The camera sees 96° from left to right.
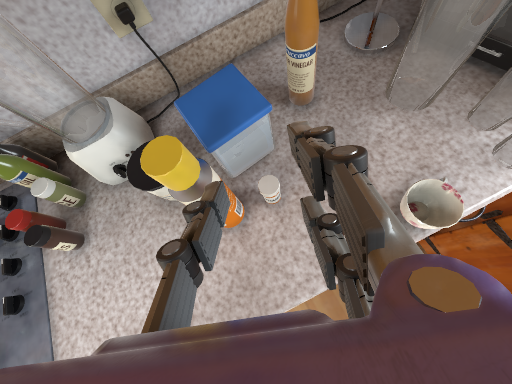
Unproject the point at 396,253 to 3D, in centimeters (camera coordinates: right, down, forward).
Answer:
(2.8, 1.2, 4.6)

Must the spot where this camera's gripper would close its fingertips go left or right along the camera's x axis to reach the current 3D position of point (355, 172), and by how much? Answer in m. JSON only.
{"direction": "right", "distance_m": 0.026}

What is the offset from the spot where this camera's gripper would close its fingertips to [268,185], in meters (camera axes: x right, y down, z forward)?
(0.020, -0.016, 0.286)

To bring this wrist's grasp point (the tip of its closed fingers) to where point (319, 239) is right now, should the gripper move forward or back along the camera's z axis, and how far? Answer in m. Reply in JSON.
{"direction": "back", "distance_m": 0.021}

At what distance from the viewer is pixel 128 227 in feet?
1.768

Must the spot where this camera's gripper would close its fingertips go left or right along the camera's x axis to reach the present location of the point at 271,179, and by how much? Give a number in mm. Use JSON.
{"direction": "right", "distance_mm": 26}

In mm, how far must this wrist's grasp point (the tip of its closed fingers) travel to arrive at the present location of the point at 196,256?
53

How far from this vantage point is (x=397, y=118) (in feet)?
1.665

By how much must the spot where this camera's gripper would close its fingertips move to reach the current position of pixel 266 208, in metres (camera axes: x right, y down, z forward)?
(0.019, 0.031, 0.347)

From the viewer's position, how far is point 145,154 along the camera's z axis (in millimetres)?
259

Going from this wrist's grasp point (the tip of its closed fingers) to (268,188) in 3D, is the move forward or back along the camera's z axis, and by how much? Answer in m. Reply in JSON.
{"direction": "forward", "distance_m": 0.284}

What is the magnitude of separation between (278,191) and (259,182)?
4.0 centimetres

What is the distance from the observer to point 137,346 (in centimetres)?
4.1

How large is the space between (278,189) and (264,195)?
2.8 centimetres

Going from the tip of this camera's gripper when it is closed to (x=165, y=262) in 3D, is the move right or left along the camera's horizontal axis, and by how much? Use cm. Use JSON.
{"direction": "left", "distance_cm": 4.1}

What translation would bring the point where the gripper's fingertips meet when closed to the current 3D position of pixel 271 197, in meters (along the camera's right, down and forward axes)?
(0.027, 0.007, 0.303)

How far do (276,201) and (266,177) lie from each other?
6.7cm

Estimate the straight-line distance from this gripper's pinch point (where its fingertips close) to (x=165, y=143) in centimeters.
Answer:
16.3

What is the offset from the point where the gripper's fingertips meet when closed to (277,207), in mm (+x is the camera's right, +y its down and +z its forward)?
(42, 29, 344)

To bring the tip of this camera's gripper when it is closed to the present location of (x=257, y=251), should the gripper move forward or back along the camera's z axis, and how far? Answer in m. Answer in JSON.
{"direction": "forward", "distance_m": 0.322}
